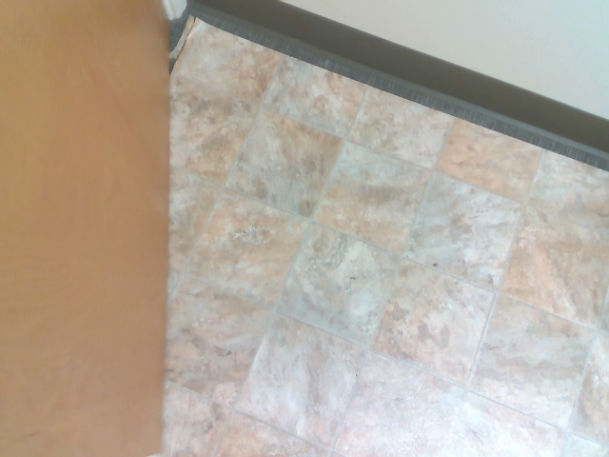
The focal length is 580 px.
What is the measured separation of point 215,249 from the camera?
1193 mm

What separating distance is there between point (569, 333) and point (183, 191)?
2.742 feet

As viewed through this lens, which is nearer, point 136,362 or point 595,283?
point 136,362

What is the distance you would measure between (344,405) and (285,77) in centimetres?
71.1

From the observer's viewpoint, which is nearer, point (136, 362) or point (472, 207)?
point (136, 362)

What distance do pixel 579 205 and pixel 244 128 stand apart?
731 mm

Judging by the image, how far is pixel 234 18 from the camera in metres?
1.312

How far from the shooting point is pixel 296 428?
3.595 feet

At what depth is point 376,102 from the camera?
128.4cm

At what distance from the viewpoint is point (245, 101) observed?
1.281 m

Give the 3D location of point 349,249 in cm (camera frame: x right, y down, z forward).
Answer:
(9.2, 5.5, 119.5)

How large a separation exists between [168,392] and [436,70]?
0.860m

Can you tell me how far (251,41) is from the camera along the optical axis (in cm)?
131.1

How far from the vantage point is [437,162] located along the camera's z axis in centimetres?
124.8

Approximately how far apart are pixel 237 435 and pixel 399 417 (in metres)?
0.308

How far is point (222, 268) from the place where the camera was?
1.182m

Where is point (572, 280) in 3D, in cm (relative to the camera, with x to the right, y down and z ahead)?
(54.2, 11.5, 118.3)

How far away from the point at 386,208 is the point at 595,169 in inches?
17.99

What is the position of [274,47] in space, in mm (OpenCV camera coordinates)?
(-69, -397, 1303)

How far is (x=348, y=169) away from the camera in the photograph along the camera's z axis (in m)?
1.243
